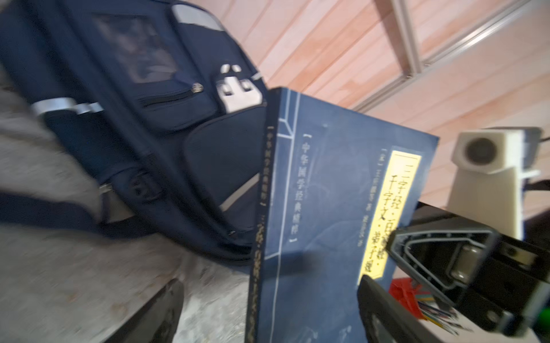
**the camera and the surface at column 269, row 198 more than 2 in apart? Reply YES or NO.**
YES

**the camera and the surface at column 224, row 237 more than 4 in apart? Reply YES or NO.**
YES

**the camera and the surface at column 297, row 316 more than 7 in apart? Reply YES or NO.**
NO

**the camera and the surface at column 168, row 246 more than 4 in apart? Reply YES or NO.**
YES

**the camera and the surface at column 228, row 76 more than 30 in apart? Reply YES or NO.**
NO

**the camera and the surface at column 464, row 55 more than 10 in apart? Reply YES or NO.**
YES

